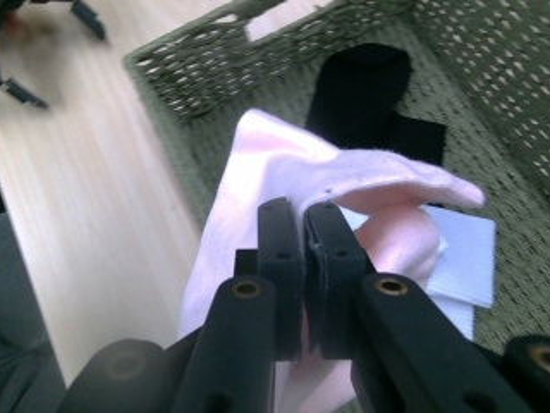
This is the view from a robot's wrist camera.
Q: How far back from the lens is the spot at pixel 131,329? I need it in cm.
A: About 32.4 cm from the camera.
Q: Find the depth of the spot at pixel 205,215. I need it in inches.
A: Looks like 8.5 in.
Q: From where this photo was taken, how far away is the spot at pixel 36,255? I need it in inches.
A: Maybe 13.5 in.
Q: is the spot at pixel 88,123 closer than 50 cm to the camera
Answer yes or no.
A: Yes.
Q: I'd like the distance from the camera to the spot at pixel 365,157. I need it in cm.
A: 12.8 cm, roughly.
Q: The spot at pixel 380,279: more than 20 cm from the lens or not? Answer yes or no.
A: No.
